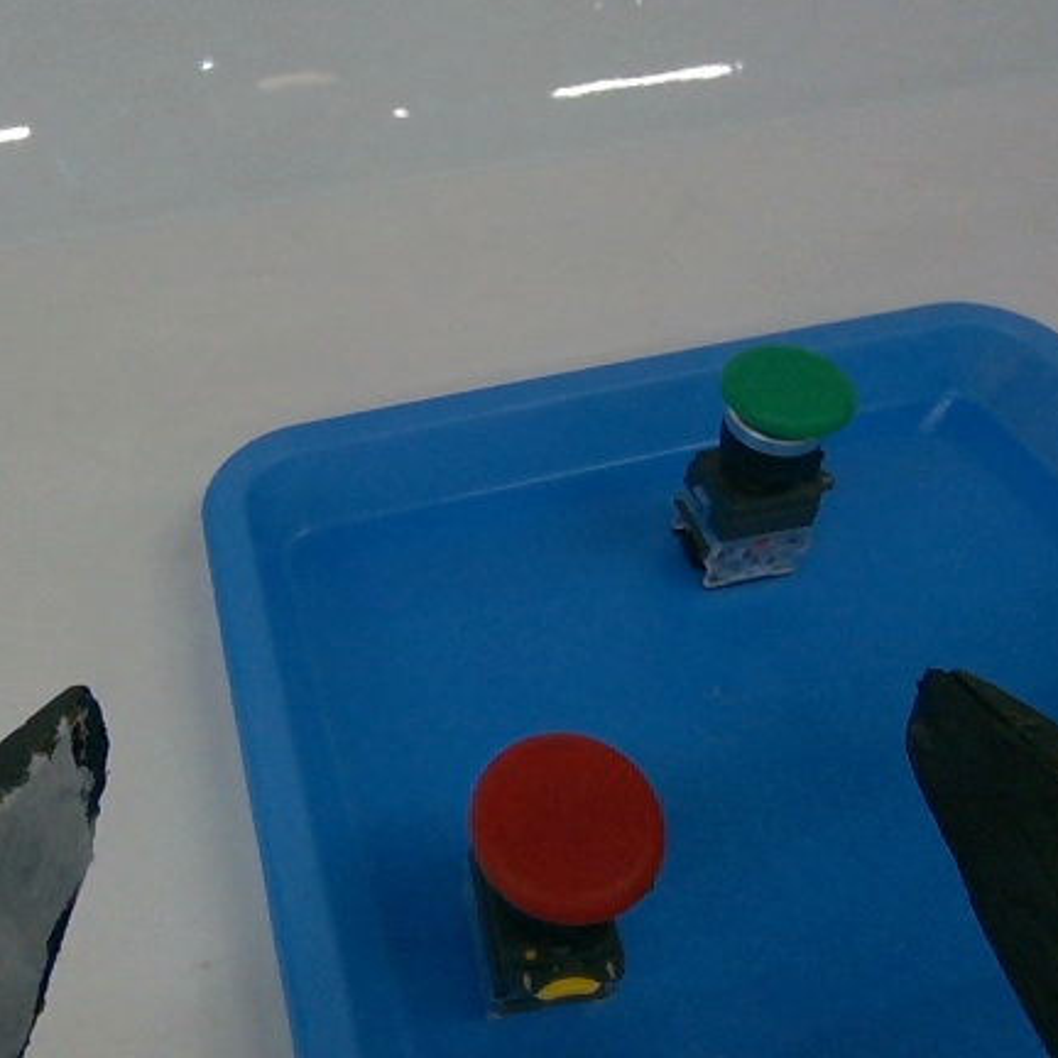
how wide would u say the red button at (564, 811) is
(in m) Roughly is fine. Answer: The real-world width of the red button at (564, 811) is close to 0.04 m.
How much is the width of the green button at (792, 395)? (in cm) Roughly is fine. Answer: The green button at (792, 395) measures 4 cm across.
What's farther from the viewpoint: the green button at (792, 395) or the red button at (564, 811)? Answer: Ranking the green button at (792, 395) and the red button at (564, 811) by depth, the farther comes out as the green button.
